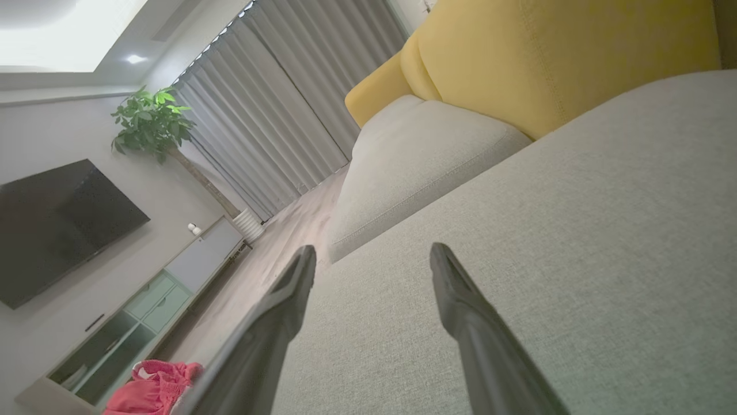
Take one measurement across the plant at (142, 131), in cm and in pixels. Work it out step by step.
Physical size ≈ 73.1 cm
Endpoints: (119, 151), (174, 105)
Apparent size = √((174 − 119)² + (151 − 105)²) = 72 px
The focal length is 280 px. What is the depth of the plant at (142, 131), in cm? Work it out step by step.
Distance from the camera = focal length × physical size ÷ apparent size = 280 × 73.1 ÷ 72 = 284.3 cm
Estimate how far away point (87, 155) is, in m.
2.45
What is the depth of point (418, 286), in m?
0.30
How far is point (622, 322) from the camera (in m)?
0.17
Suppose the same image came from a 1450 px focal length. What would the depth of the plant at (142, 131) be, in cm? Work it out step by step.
Distance from the camera = focal length × physical size ÷ apparent size = 1450 × 73.1 ÷ 72 = 1472.2 cm
